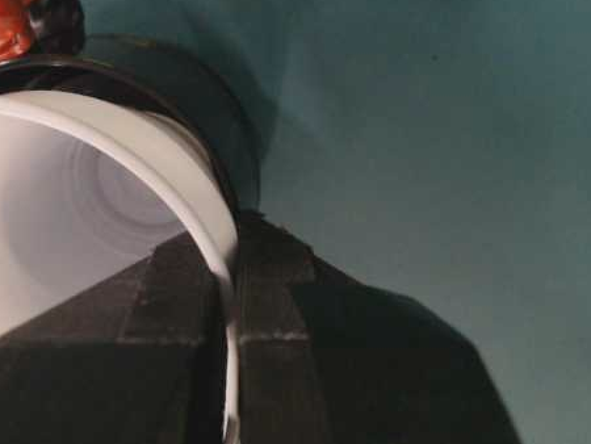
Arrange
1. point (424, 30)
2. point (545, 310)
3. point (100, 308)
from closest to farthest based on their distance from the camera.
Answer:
point (100, 308)
point (424, 30)
point (545, 310)

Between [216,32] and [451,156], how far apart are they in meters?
0.071

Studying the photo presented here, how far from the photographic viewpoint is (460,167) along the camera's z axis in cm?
22.5

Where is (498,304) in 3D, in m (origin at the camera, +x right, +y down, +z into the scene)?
(0.058, 0.024, 0.237)

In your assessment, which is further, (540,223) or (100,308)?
(540,223)

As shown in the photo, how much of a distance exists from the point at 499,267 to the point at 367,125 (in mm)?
56

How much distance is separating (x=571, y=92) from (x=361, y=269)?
0.074 metres

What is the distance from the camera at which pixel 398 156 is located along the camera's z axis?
0.225 metres

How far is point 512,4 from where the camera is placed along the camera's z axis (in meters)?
0.210

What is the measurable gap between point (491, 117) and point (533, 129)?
0.039ft

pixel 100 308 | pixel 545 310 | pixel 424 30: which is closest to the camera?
pixel 100 308

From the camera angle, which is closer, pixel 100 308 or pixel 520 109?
pixel 100 308

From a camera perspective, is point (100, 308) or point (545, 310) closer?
point (100, 308)

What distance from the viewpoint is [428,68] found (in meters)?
0.217

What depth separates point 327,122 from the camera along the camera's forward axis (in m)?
0.222

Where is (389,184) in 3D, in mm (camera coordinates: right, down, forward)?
(26, -10, 227)

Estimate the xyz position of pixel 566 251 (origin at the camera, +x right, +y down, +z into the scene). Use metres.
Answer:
(0.076, 0.008, 0.231)

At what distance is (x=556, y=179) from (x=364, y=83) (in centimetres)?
5.9

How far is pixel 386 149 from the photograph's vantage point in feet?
0.735

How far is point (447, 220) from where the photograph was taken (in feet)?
0.754

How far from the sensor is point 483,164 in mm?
224

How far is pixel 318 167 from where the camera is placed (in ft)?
0.744
